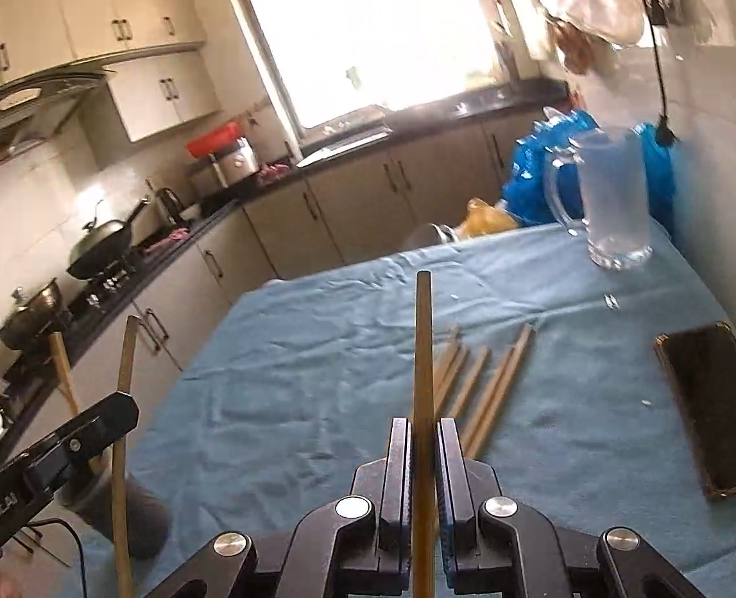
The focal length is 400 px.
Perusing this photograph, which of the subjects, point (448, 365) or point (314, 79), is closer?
point (448, 365)

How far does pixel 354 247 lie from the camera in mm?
1709

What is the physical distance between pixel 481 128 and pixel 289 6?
139.4 cm

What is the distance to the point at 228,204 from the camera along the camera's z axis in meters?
1.645

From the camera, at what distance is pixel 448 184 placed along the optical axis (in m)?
1.449

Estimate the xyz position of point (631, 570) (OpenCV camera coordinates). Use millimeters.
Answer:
(46, 49, 46)

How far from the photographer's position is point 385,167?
1476 millimetres

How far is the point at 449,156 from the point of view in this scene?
4.553ft

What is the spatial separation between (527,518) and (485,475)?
21 mm

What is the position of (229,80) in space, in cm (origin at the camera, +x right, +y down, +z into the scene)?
(-82.7, -125.5, 191.7)

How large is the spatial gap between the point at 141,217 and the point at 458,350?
1922 mm

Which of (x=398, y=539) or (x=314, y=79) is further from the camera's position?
(x=314, y=79)

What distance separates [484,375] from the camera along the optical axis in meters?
0.338

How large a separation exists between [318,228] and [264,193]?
29.6 cm

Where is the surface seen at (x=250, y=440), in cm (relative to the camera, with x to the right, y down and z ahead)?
(-12.7, 14.5, 38.2)

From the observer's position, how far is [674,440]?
0.662 feet

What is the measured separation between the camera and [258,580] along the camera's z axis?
0.061 meters

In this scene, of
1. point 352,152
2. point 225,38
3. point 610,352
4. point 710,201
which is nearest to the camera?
point 610,352

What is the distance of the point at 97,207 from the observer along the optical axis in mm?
1521

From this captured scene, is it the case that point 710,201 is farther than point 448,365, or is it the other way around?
point 710,201

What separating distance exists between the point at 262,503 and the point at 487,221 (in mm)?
735

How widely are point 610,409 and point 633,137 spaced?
0.930ft

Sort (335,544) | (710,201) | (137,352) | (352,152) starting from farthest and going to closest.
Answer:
(352,152), (137,352), (710,201), (335,544)
